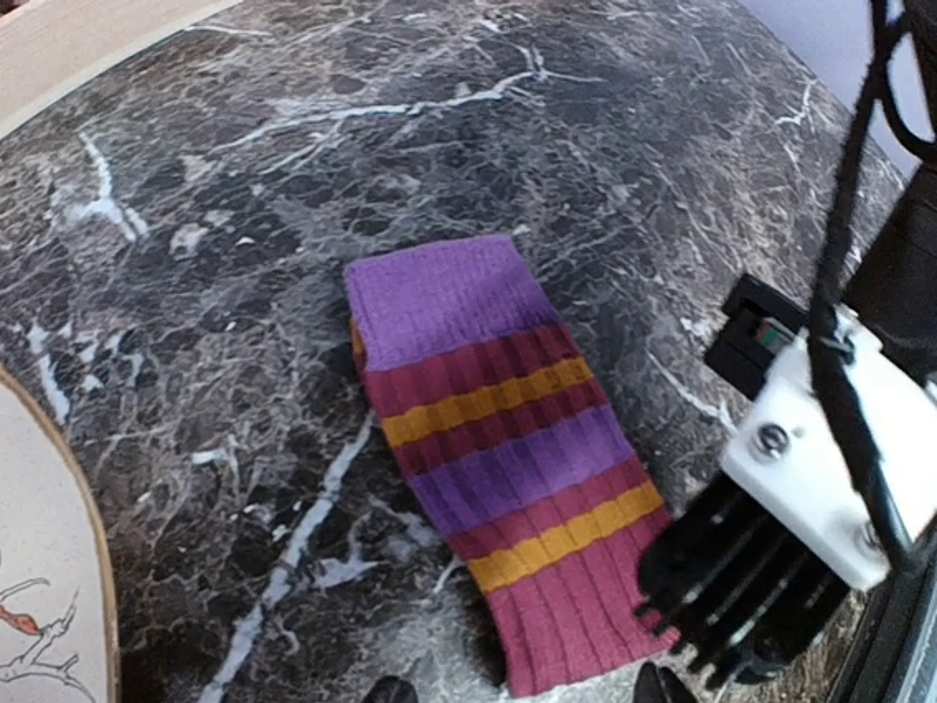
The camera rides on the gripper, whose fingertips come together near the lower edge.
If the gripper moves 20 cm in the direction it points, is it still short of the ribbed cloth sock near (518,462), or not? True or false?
false
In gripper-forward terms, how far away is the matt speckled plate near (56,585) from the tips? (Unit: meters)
approx. 0.023 m
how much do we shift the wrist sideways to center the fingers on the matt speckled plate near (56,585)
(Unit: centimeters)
12.9 cm to the left
